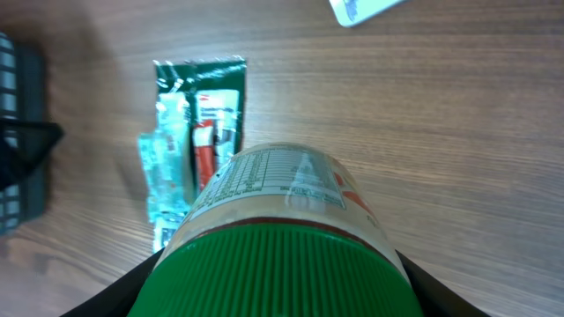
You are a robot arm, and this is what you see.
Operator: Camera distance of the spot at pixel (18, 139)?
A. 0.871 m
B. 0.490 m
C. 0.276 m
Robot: C.
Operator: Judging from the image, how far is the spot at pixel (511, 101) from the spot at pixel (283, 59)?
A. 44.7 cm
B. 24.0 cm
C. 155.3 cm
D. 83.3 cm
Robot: B.
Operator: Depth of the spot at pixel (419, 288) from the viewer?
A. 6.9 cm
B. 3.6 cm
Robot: A.
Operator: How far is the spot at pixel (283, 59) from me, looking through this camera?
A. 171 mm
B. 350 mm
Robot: B.
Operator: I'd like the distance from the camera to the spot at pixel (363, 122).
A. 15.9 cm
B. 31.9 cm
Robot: B.
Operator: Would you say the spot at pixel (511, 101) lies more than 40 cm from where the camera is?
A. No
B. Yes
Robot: A.
